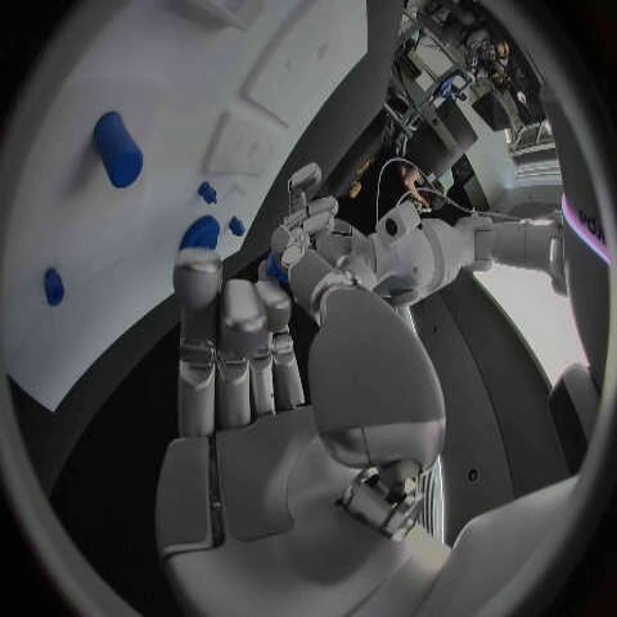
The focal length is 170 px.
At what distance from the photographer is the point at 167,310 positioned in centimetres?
24.0

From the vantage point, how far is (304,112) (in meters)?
0.182

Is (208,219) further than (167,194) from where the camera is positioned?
Yes

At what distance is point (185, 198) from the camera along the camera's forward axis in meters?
0.135

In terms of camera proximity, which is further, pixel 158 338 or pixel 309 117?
pixel 158 338

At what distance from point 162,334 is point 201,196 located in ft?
0.817

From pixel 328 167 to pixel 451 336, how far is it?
2.145 metres

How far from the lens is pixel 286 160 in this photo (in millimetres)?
256

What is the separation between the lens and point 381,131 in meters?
0.963

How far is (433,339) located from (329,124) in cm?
235.0

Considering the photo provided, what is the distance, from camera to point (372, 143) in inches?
39.63

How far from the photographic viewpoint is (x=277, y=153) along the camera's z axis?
0.706 feet

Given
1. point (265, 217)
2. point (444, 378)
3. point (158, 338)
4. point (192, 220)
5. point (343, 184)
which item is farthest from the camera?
point (444, 378)

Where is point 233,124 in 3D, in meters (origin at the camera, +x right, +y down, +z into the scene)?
(-0.062, -0.129, 0.113)

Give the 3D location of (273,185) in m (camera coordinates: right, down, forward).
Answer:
(-0.057, -0.181, 0.291)

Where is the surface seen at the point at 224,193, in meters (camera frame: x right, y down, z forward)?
(-0.099, -0.114, 0.186)

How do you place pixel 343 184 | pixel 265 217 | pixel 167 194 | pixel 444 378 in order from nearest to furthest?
pixel 167 194, pixel 265 217, pixel 343 184, pixel 444 378

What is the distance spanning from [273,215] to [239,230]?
0.631ft

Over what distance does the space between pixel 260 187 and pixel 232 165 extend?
0.108m

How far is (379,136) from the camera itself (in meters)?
0.992

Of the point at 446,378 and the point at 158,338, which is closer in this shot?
the point at 158,338

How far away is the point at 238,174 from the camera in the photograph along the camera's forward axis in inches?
7.20

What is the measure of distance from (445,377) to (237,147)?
2.488m
